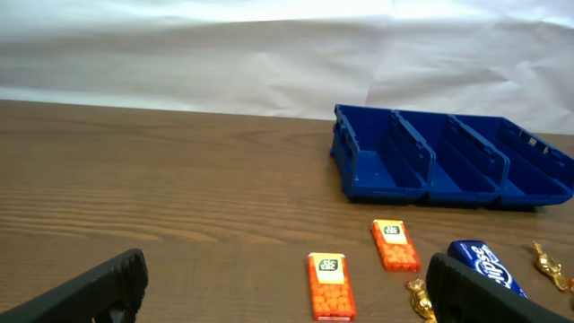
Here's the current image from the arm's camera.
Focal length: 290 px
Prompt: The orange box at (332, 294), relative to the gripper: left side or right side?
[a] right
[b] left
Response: [a]

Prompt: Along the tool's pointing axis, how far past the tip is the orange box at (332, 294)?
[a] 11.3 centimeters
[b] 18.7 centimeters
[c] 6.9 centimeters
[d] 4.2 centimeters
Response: [a]

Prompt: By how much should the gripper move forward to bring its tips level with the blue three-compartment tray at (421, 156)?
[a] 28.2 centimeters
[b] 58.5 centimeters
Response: [a]

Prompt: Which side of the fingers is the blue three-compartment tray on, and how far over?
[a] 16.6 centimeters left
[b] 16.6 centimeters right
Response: [b]

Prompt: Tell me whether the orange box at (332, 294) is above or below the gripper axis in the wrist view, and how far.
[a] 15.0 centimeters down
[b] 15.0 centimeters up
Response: [a]

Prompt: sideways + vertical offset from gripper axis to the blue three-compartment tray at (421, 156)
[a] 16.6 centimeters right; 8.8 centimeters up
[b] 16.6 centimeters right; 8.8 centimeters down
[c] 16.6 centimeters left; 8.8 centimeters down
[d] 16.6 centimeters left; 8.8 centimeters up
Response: [b]

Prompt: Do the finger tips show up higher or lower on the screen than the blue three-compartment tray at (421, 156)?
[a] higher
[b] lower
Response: [b]

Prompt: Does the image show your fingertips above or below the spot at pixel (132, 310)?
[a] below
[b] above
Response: [b]

